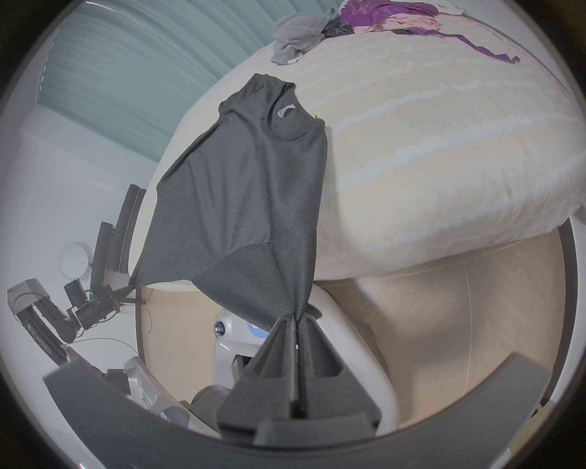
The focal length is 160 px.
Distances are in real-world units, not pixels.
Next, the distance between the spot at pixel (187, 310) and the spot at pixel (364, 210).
Estimated: 128.0 cm.

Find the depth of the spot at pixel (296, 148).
It's 17.1 cm away.

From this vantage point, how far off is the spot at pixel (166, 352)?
The depth is 100.2 cm.

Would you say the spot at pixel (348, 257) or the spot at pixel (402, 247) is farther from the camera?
The spot at pixel (348, 257) is further.

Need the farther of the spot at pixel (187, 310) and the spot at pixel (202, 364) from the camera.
It would be the spot at pixel (187, 310).

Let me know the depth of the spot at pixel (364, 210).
Somewhere near 12.8 cm.

